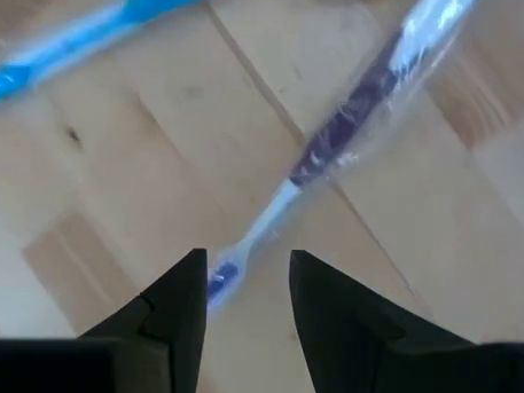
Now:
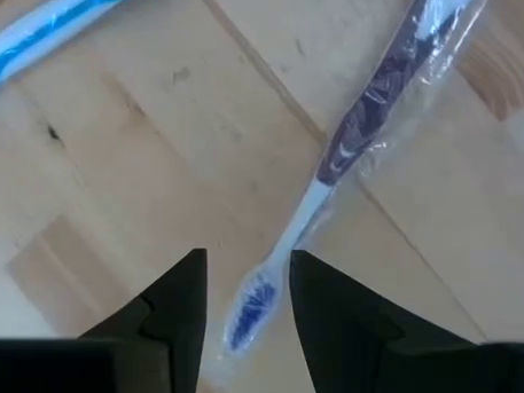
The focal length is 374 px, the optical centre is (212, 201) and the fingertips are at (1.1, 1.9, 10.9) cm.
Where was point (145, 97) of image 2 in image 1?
[159, 109]
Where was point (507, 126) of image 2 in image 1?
[474, 153]
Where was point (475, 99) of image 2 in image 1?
[446, 126]
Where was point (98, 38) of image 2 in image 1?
[120, 55]
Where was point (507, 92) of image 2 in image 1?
[475, 123]
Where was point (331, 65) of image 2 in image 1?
[323, 89]
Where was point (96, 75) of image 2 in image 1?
[117, 87]
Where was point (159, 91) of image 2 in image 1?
[173, 104]
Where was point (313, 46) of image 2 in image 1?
[309, 73]
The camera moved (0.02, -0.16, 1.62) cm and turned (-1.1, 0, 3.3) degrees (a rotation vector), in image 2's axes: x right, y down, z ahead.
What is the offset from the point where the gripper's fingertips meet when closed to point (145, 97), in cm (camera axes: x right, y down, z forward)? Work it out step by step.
In image 1: (159, 109)
Lens distortion: small
Without the rotation = (159, 109) rotated by (1.1, 0, -3.3) degrees = (153, 105)
Parallax in x = 153 - 145 = 8 px, too small to triangulate
Estimated depth: about 13.3 cm
Right of the camera = (x - centre x) * depth / focal length = (145 - 212) * 13.3 / 374 = -2.4 cm
Down from the camera = (y - centre y) * depth / focal length = (97 - 201) * 13.3 / 374 = -3.7 cm
Offset = (right, down, depth) - fingertips = (-2.4, -3.7, 13.3) - (1.1, 1.9, 10.9) = (-3.5, -5.6, 2.4) cm
Between the fingers? no
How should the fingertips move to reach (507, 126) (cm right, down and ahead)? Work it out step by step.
In image 1: (474, 153)
Lens distortion: small
Without the rotation = (474, 153) rotated by (1.1, 0, -3.3) degrees = (471, 131)
Parallax in x = 471 - 507 = -36 px
Pixels from centre = 471 - 212 = 259 px
Depth = (focal length * move right - pixels from centre * move ahead) / parallax = (374 * 0.02 - 259 * 1.62) / (-36) = (7.48 - 419.58) / (-36) = -412.1 / (-36) = 11.4 cm
Right of the camera = (x - centre x) * depth / focal length = (507 - 212) * 11.4 / 374 = 9.0 cm
Down from the camera = (y - centre y) * depth / focal length = (126 - 201) * 11.4 / 374 = -2.3 cm
Offset = (right, down, depth) - fingertips = (9.0, -2.3, 11.4) - (1.1, 1.9, 10.9) = (7.9, -4.2, 0.5) cm
Between the fingers? no
